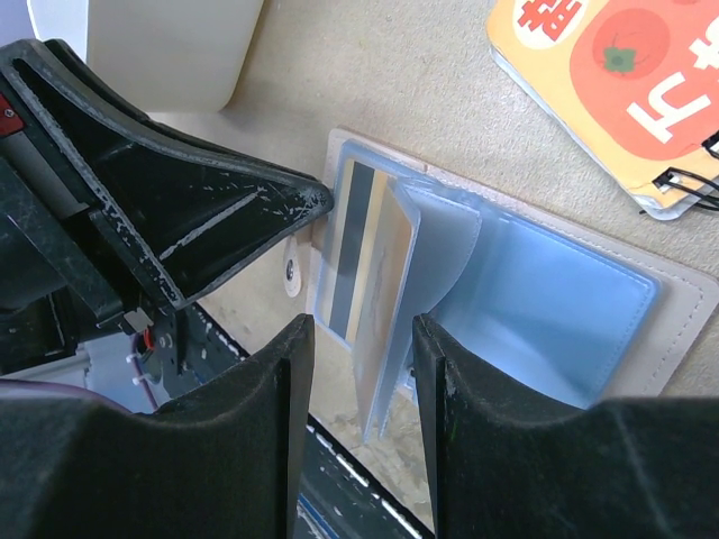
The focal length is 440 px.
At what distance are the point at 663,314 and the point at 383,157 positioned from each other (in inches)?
4.63

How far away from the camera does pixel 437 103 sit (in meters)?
0.164

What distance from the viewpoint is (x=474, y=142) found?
6.18 inches

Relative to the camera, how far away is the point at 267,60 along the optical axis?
23.1 cm

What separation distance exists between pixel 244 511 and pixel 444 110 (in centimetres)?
14.4

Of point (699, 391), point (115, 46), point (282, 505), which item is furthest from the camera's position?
point (115, 46)

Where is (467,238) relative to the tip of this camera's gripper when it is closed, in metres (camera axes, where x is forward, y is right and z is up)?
(0.002, 0.036, 0.028)

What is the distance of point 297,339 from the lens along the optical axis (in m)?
0.115

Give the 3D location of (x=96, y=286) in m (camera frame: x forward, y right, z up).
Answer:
(0.151, -0.094, -0.004)

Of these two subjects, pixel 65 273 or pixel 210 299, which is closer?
pixel 65 273

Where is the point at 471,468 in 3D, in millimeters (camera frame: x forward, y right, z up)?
(65, 15, -29)

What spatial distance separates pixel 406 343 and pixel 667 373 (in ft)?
0.270

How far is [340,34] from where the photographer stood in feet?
0.627

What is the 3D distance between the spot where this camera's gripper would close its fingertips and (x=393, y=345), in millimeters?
19

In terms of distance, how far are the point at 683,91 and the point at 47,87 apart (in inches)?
6.96

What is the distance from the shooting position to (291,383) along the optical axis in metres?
0.097

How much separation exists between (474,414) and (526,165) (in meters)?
0.104

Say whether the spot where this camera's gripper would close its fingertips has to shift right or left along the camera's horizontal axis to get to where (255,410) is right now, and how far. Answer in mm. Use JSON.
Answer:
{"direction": "left", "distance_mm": 17}

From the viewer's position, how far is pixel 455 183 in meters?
0.166

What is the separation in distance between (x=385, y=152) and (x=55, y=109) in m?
0.117

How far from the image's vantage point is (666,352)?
127 millimetres

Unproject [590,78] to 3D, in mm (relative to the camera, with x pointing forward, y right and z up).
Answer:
(116, 60, 53)

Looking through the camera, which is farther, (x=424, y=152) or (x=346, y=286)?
(x=346, y=286)

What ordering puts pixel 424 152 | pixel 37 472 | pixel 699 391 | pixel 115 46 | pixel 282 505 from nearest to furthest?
pixel 37 472, pixel 282 505, pixel 699 391, pixel 424 152, pixel 115 46

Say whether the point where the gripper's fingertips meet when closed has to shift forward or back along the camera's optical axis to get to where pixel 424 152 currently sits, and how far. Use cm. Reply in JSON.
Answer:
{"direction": "forward", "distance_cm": 2.3}

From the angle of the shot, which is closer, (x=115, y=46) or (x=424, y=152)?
(x=424, y=152)

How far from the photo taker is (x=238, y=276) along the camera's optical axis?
0.306m
